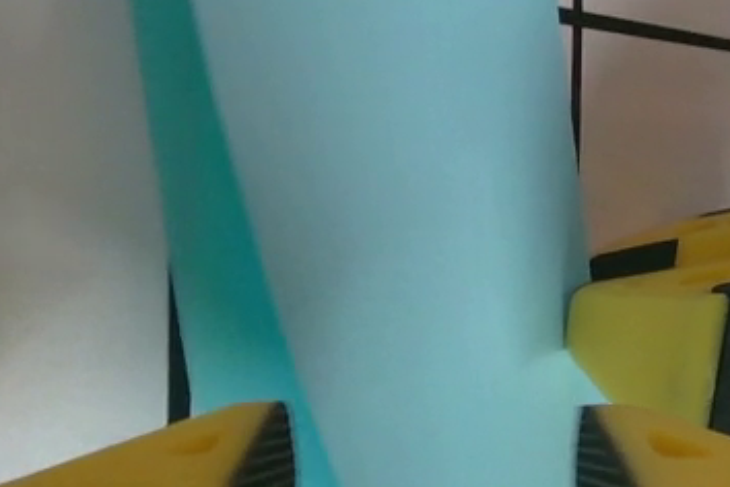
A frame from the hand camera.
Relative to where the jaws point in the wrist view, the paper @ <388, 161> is 0.3 cm up.
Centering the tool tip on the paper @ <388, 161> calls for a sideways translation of 0.8 cm left.
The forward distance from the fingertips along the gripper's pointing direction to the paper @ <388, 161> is 6.4 cm.
